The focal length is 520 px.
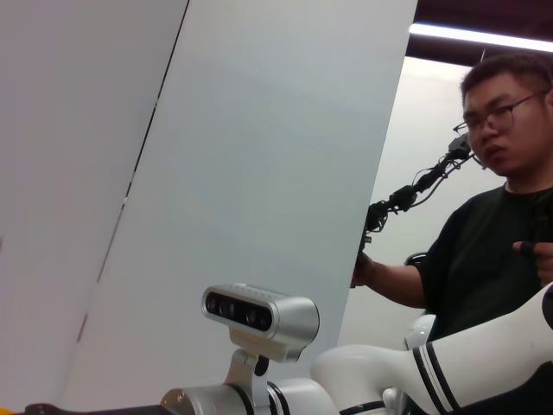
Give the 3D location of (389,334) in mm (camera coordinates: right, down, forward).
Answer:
(558, 587, 2483)

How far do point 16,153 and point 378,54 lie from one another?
603 mm

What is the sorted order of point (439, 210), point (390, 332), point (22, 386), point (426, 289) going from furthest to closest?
point (439, 210) → point (390, 332) → point (426, 289) → point (22, 386)

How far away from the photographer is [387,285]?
1.108 m

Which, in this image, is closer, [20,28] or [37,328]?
[20,28]

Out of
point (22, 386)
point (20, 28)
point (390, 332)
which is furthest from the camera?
point (390, 332)

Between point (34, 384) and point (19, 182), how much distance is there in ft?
1.062

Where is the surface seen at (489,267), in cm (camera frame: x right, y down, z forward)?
(39.4, 10.5, 95.4)

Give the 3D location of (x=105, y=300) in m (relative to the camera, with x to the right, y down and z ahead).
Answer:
(-0.269, 0.149, 0.866)

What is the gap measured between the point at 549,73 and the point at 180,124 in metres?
0.649

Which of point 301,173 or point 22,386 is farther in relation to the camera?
point 301,173

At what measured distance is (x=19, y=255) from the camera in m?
0.653

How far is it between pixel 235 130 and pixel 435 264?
528 mm

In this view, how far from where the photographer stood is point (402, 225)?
2.814 metres

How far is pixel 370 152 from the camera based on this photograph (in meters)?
0.885

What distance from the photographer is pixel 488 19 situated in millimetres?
3837

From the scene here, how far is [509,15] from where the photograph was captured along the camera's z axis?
12.245ft

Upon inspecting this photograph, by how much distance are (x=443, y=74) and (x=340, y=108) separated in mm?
2477

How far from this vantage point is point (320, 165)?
886 millimetres

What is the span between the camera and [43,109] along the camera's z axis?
626mm

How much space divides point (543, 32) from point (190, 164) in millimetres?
3710

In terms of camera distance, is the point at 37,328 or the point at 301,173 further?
the point at 301,173

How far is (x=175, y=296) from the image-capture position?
86.2cm
